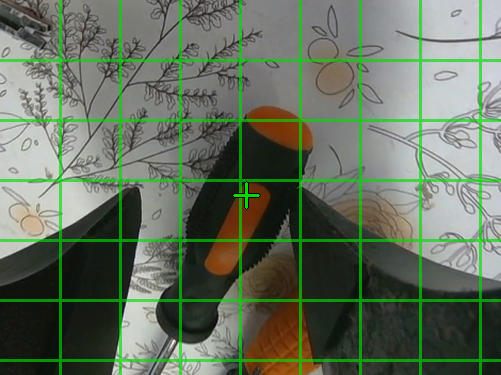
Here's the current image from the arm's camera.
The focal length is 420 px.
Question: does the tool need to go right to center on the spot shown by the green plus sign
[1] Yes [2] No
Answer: 1

